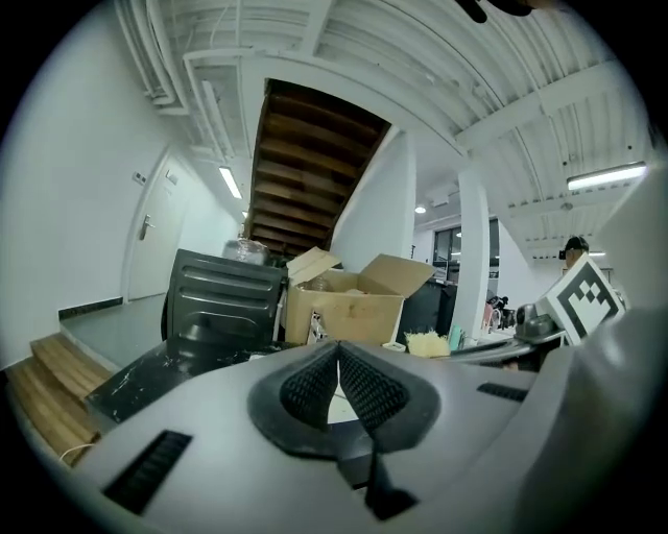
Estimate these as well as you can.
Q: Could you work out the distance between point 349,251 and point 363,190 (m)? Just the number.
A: 0.82
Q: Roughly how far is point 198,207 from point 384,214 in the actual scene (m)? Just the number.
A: 3.16
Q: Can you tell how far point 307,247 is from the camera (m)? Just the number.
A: 2.68
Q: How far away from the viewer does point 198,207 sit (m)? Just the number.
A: 2.28
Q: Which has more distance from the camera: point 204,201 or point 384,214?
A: point 204,201
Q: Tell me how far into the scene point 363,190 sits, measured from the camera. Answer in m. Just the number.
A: 1.90
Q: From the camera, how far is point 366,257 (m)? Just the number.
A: 1.51
